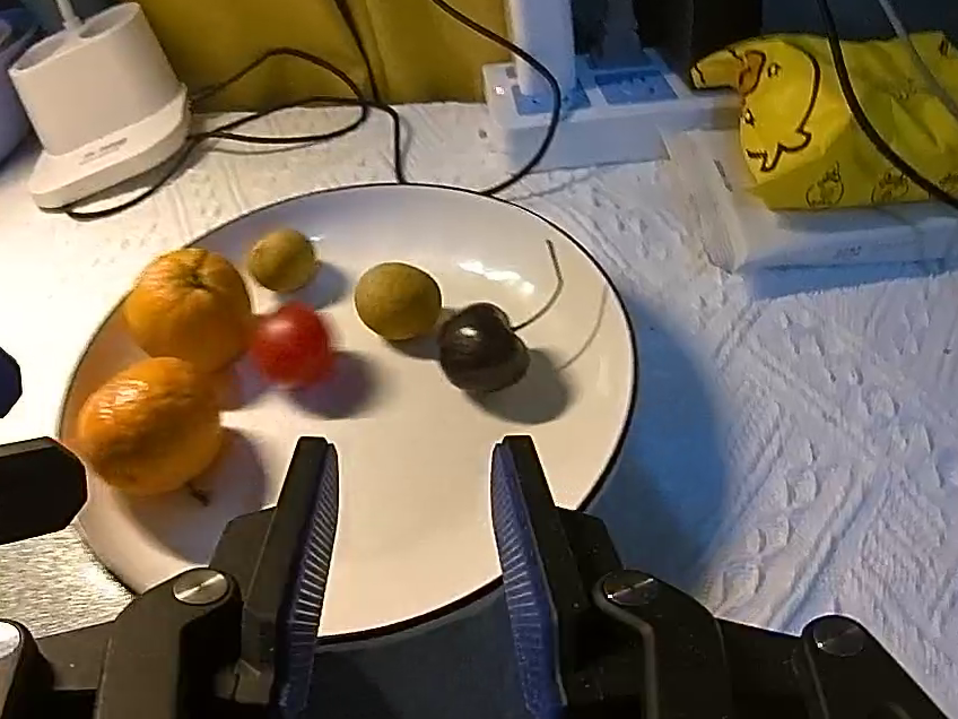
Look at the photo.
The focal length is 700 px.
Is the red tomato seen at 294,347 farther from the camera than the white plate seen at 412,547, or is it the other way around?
The red tomato
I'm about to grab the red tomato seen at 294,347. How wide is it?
2.5 centimeters
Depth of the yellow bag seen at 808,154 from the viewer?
21.6 centimeters
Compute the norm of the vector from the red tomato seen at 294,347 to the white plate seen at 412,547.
7.1 centimeters
